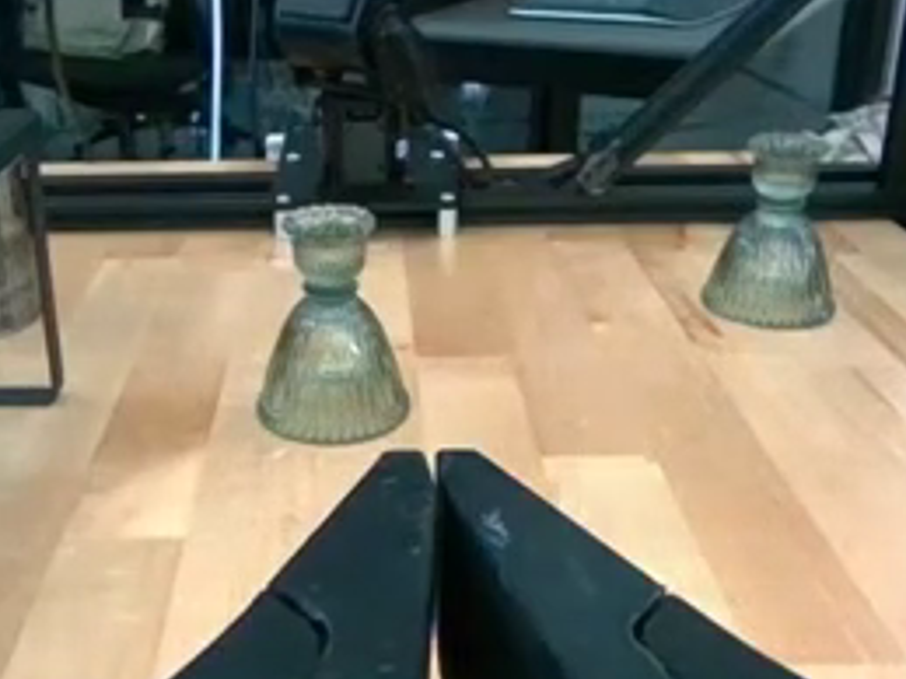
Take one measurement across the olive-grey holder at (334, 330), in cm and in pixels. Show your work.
True size: about 10.4 cm
Edge pixels: (332, 204), (332, 442)
Size in pixels = 442 - 204 = 238 px
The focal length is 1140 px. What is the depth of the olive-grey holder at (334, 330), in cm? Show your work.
Depth = focal length * true size / size in pixels = 1140 * 10.4 / 238 = 49.8 cm
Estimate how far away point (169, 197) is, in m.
0.776
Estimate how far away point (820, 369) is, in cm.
55.7
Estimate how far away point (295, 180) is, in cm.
75.1
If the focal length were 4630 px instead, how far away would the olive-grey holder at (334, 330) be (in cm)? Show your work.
Depth = focal length * true size / size in pixels = 4630 * 10.4 / 238 = 202.3 cm
